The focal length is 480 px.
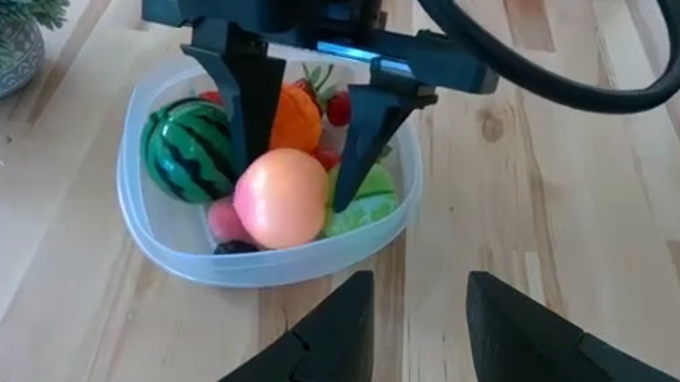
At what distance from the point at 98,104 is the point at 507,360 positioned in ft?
1.193

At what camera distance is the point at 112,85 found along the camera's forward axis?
0.376 meters

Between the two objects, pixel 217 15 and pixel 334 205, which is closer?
pixel 217 15

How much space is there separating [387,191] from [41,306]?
20.4cm

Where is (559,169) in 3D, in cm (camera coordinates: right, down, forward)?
(16.2, -1.6, 33.6)

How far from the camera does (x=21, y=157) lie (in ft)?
1.105

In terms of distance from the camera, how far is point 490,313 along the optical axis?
0.085 m

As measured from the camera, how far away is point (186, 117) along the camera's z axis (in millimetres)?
274

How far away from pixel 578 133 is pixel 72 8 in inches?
16.95

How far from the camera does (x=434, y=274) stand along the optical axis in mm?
288

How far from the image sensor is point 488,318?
8.6 centimetres

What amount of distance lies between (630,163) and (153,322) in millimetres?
345

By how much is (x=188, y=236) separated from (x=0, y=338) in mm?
108

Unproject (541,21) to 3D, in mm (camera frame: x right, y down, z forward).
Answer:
(190, -160, 437)

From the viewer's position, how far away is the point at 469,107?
37.0 cm

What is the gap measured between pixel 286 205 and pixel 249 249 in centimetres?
4.1

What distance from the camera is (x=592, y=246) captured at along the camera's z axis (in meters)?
0.299

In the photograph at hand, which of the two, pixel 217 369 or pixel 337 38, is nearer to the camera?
pixel 337 38

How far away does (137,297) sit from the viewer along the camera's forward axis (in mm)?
280

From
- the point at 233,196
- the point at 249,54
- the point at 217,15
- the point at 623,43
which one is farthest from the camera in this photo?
the point at 623,43

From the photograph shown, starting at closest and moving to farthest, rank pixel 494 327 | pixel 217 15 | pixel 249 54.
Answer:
pixel 494 327, pixel 217 15, pixel 249 54

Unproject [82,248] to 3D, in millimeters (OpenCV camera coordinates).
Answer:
(-153, 35, 298)

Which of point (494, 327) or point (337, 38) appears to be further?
point (337, 38)
